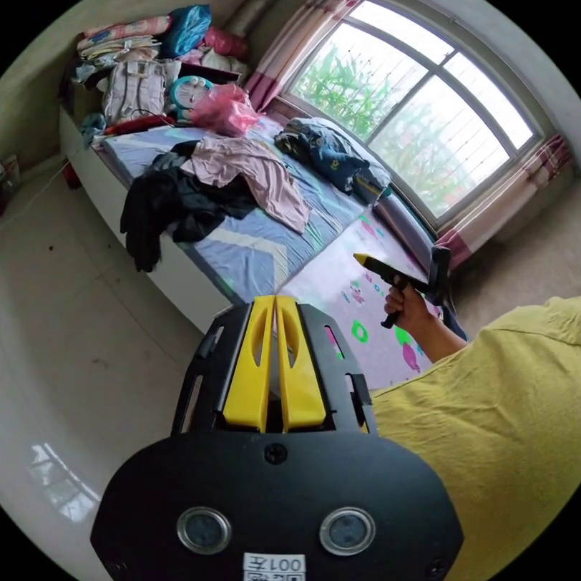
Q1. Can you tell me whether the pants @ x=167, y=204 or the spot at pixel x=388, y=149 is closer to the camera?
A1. The pants @ x=167, y=204.

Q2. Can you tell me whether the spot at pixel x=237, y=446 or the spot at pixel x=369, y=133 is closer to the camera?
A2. The spot at pixel x=237, y=446.

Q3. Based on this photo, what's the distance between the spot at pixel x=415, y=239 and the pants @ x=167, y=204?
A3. 2.32 metres.

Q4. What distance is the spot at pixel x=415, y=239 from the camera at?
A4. 2.00 metres.

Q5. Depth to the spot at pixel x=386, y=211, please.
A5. 2.01 metres.

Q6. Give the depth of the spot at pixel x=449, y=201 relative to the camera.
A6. 2.18 metres.

